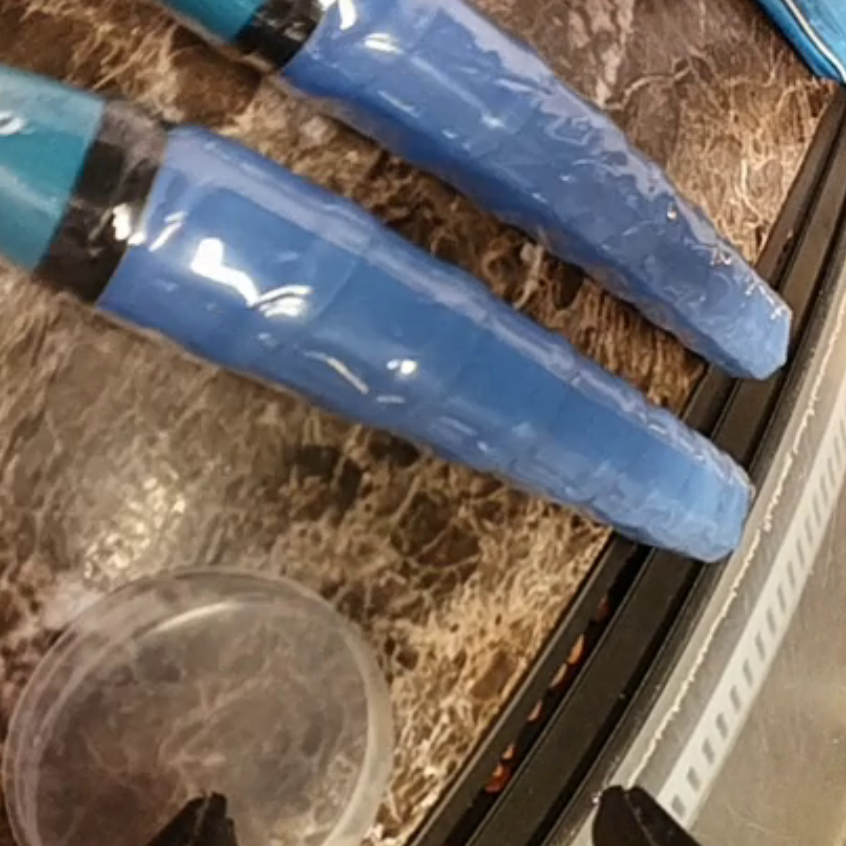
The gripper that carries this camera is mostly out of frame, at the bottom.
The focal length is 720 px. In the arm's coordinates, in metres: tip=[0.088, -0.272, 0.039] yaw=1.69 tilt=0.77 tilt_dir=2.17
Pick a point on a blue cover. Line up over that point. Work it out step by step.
Blue cover: at (255, 267)
Spot straight below the gripper: (305, 753)
Offset right in the picture ≈ -0.020 m
Offset up in the picture ≈ 0.075 m
Picture right, in the arm's axes = (cos(yaw), sin(yaw)) = (cos(1.69), sin(1.69)) = (-0.119, 0.993)
Picture up, in the arm's axes = (-sin(yaw), cos(yaw)) = (-0.993, -0.119)
Move = offset right × picture right + offset up × picture up = -0.020 × (-0.119, 0.993) + 0.075 × (-0.993, -0.119) = (-0.072, -0.029) m
New position = tip + move = (0.088, -0.272) + (-0.072, -0.029) = (0.016, -0.301) m
Distance to move = √((-0.072)² + (-0.029)²) = 0.078 m
Already lined up (within 0.02 m)? 0.078 ≥ 0.02, so no
